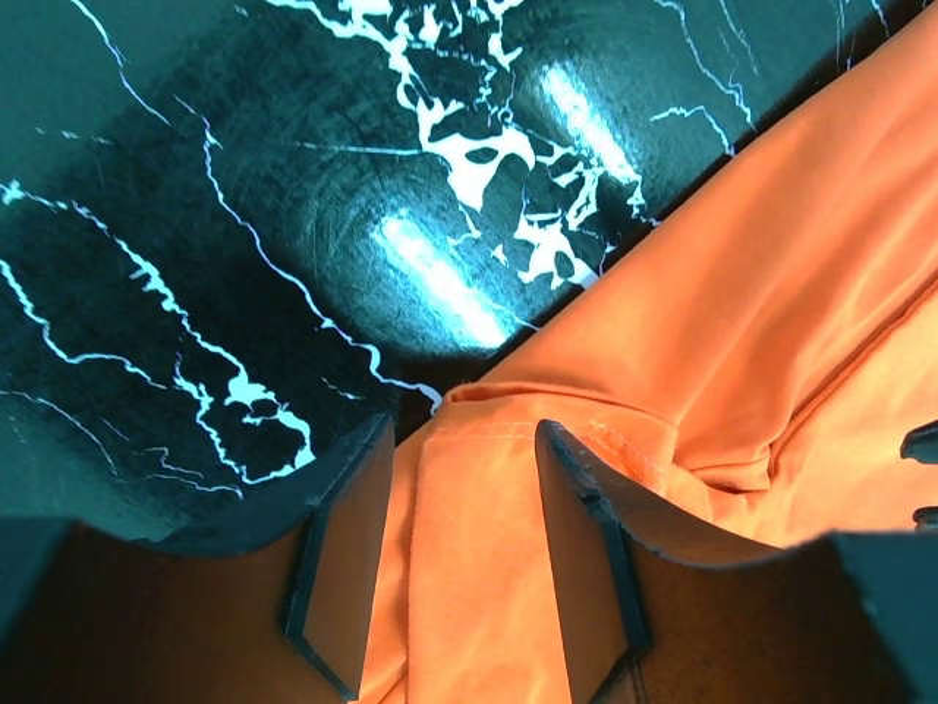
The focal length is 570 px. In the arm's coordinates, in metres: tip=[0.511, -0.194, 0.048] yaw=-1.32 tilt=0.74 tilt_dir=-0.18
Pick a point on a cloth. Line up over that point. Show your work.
Cloth: pixel (748, 365)
Where the gripper would land: (447, 416)
Gap right in the image ~ 0.119 m
Gap up in the image ~ 0.006 m
Image right, in the arm's axes = (cos(yaw), sin(yaw)) = (cos(-1.32), sin(-1.32)) = (0.248, -0.969)
Image up, in the arm's axes = (-sin(yaw), cos(yaw)) = (0.969, 0.248)
Move = gap right * image right + gap up * image up = 0.119 * (0.248, -0.969) + 0.006 * (0.969, 0.248) = (0.035, -0.114) m
Target = tip + move = (0.511, -0.194) + (0.035, -0.114) = (0.546, -0.308) m
Length of the move = sqrt(0.035**2 + (-0.114)**2) = 0.119 m
Lined up before the move (within 0.02 m)? 0.119 >= 0.02, so no
